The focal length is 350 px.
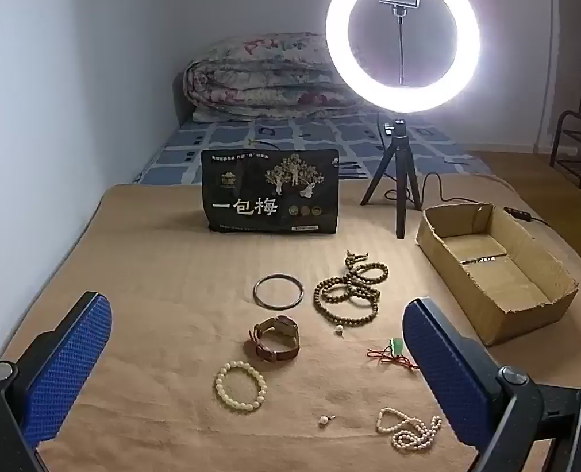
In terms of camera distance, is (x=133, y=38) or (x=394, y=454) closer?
(x=394, y=454)

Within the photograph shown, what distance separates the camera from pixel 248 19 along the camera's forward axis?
1461 mm

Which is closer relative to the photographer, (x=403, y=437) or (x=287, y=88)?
(x=403, y=437)

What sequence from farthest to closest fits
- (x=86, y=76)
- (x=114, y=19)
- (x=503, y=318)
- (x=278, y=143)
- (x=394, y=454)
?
(x=278, y=143) > (x=114, y=19) > (x=86, y=76) > (x=503, y=318) > (x=394, y=454)

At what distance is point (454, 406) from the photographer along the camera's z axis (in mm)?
81

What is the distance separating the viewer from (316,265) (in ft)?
1.827

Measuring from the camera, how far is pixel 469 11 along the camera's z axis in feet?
1.439

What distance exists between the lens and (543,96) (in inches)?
69.06

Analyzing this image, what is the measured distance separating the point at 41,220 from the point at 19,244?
0.235 feet

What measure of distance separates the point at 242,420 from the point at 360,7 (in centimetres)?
59.8

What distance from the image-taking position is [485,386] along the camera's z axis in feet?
0.232

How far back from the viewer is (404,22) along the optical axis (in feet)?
1.584

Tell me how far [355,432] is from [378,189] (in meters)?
0.560

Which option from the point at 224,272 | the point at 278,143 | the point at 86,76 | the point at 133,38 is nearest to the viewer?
the point at 224,272

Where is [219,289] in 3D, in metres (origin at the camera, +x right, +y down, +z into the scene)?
(-0.101, 0.078, 0.505)

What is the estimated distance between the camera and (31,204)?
451 millimetres

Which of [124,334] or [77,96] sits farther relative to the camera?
[77,96]

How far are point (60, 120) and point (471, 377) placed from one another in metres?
0.678

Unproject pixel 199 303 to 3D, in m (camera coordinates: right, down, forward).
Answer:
(-0.125, 0.096, 0.480)

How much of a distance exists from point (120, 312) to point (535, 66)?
2.449m

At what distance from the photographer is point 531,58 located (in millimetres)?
1623

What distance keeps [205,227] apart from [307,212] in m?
0.190

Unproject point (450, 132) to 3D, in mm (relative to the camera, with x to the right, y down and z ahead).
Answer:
(969, -588, 1897)
